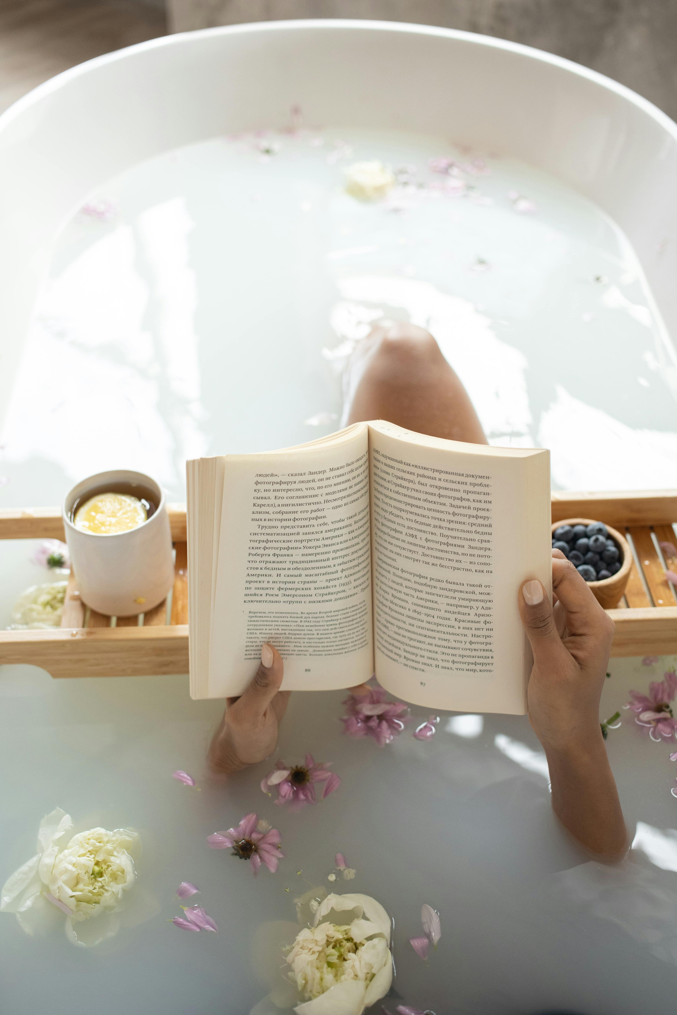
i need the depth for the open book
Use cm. 82.4 cm.
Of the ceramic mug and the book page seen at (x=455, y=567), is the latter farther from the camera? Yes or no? No.
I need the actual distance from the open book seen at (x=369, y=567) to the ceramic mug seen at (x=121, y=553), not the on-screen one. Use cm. 20.7 cm.
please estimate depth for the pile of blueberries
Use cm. 97.4 cm.
